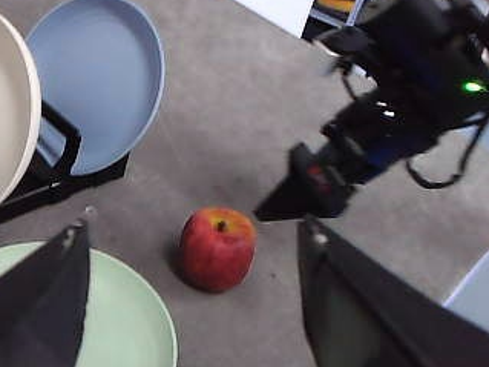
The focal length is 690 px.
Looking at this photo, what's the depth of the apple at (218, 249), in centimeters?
It's 62.7 centimeters away.
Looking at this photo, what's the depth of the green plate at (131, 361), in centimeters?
It's 56.8 centimeters away.
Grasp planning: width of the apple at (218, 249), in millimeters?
Around 71 millimeters across.
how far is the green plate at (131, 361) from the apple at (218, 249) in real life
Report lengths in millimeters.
Close to 122 millimeters.
